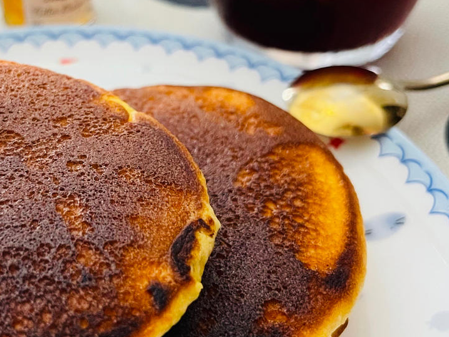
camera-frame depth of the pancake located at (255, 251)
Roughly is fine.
I'd say 251 millimeters.
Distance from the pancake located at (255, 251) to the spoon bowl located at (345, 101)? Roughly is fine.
About 72 millimeters, straight-line.
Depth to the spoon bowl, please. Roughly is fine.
Estimated at 304 millimeters.
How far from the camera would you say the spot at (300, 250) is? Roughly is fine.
About 251 millimeters from the camera.
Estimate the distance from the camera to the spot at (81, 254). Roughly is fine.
That's 232 millimeters.
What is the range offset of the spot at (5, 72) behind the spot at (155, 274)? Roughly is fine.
by 47 millimeters
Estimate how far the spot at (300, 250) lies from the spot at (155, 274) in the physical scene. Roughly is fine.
Around 41 millimeters.
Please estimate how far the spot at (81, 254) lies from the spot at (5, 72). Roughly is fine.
Best guess: 65 millimeters.
